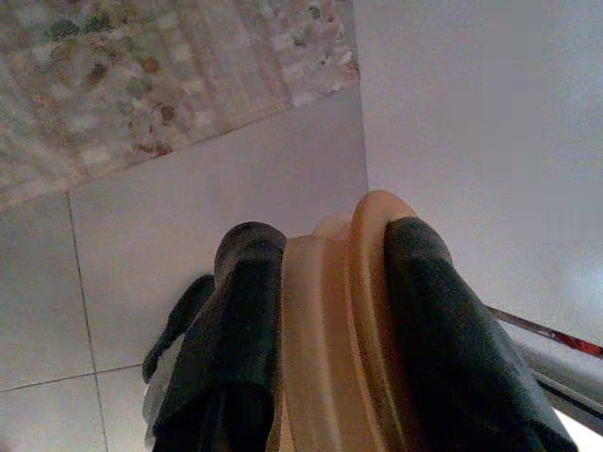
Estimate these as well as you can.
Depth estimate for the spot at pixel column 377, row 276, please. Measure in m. 0.075 meters
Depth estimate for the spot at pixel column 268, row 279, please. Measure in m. 0.072 meters
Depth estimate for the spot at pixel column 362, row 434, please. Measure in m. 0.059 meters
